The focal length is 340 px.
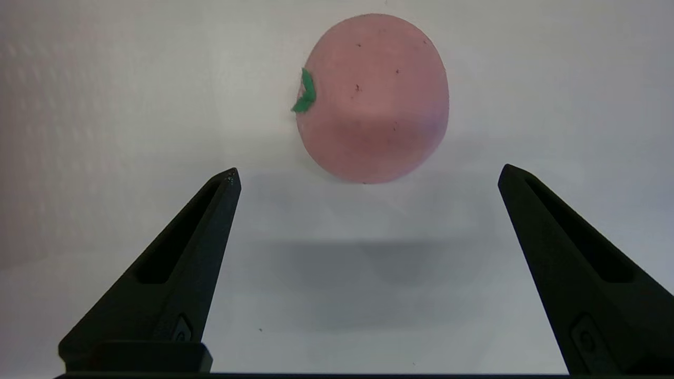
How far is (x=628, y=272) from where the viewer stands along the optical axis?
0.08 m

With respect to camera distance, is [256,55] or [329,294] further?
[329,294]

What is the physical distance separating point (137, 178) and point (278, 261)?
106 mm

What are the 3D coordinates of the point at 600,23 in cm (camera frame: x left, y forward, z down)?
(-16.8, 21.7, -10.7)

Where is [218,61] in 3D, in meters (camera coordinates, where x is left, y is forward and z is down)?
(0.073, 0.207, -0.078)

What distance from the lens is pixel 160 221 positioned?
0.725 feet

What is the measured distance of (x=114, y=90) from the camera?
0.21m

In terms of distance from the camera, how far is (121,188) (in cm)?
21.7

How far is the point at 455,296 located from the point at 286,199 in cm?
14.0

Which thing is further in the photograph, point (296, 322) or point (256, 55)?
point (296, 322)

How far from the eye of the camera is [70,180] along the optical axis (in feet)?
0.70

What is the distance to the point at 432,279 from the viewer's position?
24.2cm

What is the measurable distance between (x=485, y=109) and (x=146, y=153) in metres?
0.22

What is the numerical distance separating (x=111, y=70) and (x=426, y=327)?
0.27 metres

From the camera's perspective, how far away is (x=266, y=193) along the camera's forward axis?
8.81 inches

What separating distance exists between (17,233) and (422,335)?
0.28 meters

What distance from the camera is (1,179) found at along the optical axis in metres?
0.21

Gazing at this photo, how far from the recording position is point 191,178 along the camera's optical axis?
218 millimetres

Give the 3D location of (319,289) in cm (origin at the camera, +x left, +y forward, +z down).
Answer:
(1.2, 23.8, 7.0)

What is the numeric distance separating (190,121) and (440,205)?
0.566 feet
